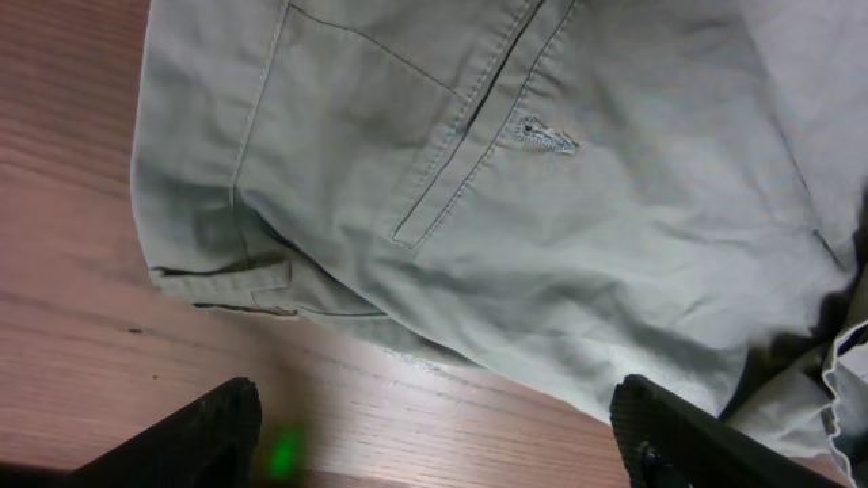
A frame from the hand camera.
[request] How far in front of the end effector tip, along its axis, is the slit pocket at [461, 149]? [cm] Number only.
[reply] 11.0
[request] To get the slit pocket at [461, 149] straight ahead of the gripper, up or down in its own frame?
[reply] up
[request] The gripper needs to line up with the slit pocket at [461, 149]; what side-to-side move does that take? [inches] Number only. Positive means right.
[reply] +0.4
